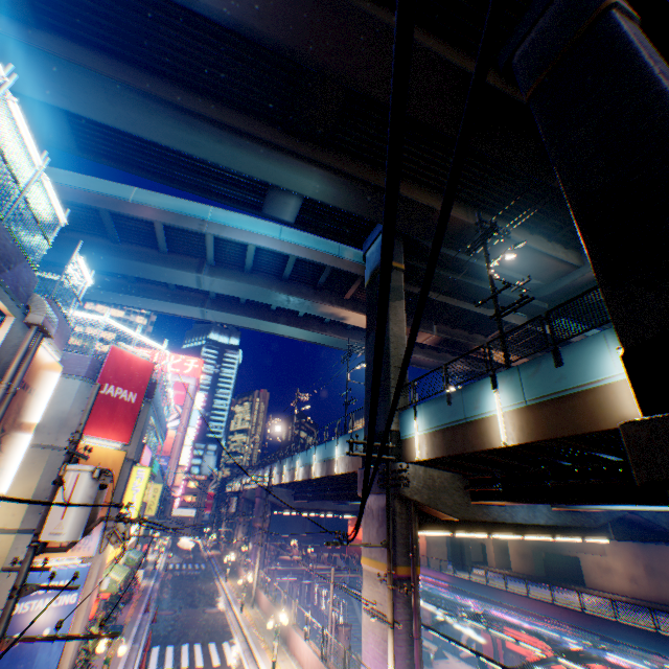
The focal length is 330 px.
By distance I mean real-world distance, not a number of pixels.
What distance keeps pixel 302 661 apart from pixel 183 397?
54.1 meters

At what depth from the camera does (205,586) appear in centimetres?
3191

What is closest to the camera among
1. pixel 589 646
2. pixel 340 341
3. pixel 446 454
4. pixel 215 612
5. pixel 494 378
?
pixel 494 378

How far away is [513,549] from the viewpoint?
54.1 meters

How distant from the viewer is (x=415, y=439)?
15.8 meters

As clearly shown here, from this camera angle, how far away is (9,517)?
41.1 feet

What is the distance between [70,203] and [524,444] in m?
29.9

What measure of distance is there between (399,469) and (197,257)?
2338cm

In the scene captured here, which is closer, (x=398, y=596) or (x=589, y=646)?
(x=398, y=596)

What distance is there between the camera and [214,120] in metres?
17.0

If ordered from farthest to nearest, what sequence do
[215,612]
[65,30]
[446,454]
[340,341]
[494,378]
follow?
[340,341] > [215,612] > [65,30] > [446,454] > [494,378]

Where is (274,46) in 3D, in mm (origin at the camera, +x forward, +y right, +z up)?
(14117, -2537, 12154)

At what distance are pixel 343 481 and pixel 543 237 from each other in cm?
2464

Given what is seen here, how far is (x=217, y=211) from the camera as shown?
2562 centimetres

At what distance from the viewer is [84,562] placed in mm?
14305

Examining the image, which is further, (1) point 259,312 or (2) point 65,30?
(1) point 259,312

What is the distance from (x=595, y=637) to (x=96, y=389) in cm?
3177

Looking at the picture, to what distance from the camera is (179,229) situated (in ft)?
81.8

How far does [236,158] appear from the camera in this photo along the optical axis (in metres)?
18.8

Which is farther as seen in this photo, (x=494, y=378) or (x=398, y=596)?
(x=398, y=596)

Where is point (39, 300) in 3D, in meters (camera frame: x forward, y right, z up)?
(10.11, -8.92, 1.03)

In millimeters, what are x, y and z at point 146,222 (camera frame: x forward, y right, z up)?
(24453, -13717, 8215)

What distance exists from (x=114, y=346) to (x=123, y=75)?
13.0 metres
